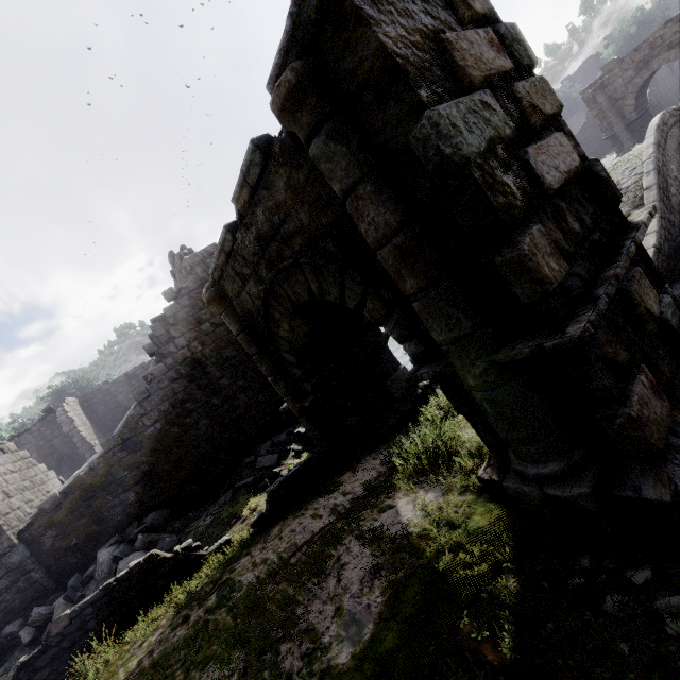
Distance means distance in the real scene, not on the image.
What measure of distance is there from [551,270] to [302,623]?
465 centimetres

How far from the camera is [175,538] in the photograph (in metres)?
8.99

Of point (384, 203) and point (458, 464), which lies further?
point (458, 464)

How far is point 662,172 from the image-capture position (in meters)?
11.6

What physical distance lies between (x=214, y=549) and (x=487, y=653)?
18.1 ft

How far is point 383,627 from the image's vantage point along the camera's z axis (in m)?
3.47

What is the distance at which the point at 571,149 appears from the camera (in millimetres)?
3842

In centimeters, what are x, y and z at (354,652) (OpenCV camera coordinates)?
(14, 308, 335)

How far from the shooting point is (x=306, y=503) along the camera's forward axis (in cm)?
683

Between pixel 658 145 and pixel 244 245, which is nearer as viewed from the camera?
pixel 244 245

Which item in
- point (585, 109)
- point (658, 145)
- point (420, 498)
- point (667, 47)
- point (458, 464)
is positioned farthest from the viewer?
point (585, 109)

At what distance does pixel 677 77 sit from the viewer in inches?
1663

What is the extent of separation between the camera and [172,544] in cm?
885

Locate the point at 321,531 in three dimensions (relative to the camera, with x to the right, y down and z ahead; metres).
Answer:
(-0.31, 3.20, 5.67)

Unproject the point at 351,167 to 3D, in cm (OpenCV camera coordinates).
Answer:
(11, -170, 335)

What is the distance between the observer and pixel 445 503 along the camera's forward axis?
4785 millimetres

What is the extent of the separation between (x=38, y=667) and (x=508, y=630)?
24.4 ft

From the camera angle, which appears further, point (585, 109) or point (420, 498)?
point (585, 109)

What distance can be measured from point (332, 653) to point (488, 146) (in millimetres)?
5084

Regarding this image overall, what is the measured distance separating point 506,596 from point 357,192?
4354 mm

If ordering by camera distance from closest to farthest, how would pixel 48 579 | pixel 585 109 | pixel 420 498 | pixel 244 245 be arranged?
pixel 420 498
pixel 244 245
pixel 48 579
pixel 585 109

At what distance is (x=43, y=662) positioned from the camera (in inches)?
221

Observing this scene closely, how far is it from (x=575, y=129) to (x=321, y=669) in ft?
252
